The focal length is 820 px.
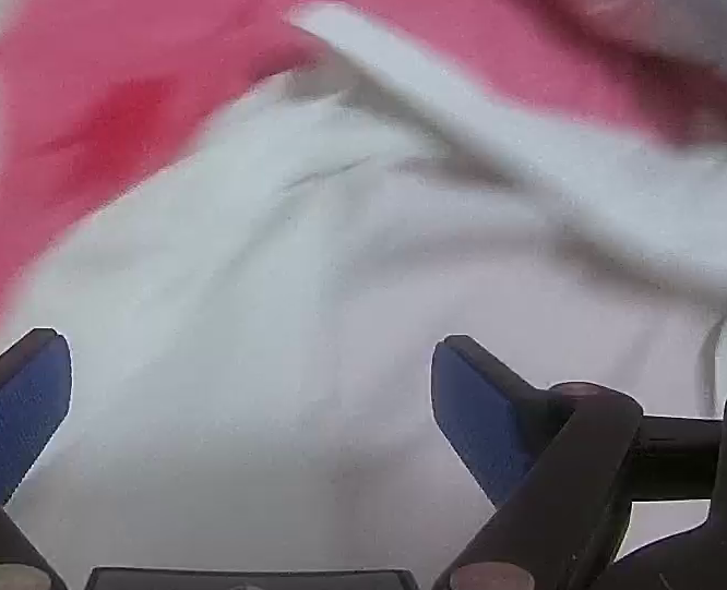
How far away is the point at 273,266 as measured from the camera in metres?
0.298

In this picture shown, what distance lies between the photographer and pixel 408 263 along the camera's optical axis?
32.1 cm

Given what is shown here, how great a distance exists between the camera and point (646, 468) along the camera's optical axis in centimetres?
9.2

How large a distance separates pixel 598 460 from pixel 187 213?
236mm

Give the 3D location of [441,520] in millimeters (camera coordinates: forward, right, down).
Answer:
(282, 29, 81)

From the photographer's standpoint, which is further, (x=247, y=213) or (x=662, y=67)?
(x=662, y=67)

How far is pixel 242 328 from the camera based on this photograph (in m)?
0.281

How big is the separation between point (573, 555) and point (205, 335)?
21.7 centimetres

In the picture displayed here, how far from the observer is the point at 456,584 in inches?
2.61

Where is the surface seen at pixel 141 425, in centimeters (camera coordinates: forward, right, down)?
(25.1, -7.0, 4.3)

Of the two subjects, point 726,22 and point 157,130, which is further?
point 726,22

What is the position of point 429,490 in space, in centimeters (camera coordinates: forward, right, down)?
(28.5, 2.5, 7.0)

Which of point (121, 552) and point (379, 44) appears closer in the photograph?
point (121, 552)

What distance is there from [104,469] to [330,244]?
0.403 ft

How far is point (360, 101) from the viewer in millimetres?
351

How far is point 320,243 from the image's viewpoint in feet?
1.020

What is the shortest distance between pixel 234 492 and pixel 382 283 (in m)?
0.102

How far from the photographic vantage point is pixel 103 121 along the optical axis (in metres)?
0.310

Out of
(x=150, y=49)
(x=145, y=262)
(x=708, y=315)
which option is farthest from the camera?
(x=708, y=315)

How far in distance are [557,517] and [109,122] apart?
0.280 meters

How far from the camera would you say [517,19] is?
1.441 ft

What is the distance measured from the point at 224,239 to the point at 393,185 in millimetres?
78

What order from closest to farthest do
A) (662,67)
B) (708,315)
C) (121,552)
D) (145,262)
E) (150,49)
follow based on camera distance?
(121,552), (145,262), (150,49), (708,315), (662,67)
